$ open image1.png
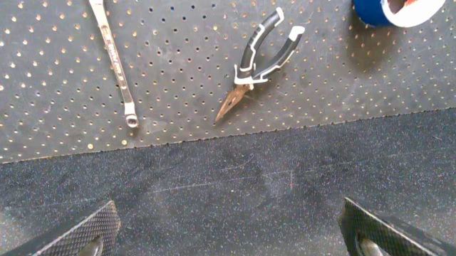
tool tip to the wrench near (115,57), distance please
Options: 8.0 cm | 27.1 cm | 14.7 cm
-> 27.1 cm
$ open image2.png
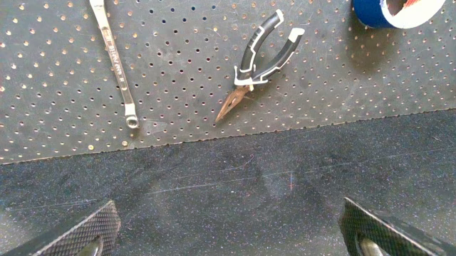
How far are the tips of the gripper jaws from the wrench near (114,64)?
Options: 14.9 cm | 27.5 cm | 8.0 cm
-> 27.5 cm
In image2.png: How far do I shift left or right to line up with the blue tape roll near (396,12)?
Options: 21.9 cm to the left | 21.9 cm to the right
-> 21.9 cm to the right
